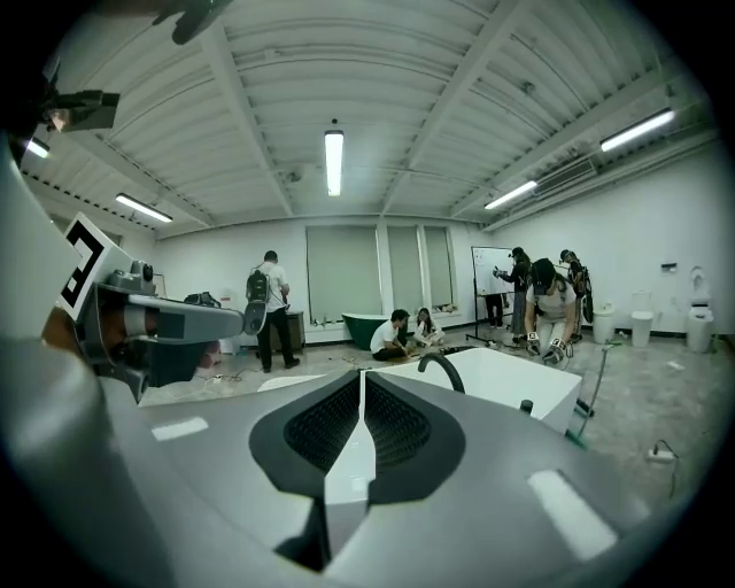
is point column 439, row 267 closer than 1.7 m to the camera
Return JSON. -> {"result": false}
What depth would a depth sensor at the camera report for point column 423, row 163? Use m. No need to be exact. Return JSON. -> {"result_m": 2.2}
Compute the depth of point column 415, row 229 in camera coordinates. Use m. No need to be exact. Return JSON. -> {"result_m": 3.9}
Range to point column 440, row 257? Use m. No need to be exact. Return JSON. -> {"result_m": 4.0}
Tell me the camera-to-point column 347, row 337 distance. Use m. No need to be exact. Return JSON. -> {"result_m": 3.4}
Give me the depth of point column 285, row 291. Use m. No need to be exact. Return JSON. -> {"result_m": 2.2}
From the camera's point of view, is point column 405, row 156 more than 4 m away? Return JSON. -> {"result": false}
